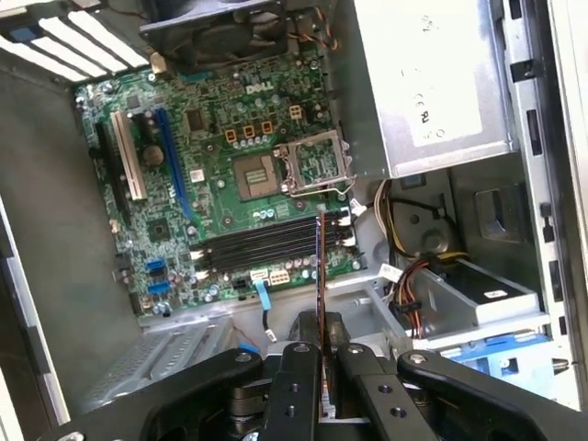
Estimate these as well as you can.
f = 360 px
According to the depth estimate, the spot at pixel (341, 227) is 36 centimetres from the camera.
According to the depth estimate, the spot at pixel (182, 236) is 37 centimetres from the camera.
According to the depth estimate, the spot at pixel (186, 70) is 29 centimetres from the camera.
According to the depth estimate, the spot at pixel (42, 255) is 27 centimetres from the camera.
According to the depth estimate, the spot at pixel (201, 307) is 39 centimetres from the camera.
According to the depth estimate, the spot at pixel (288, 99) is 35 centimetres from the camera.
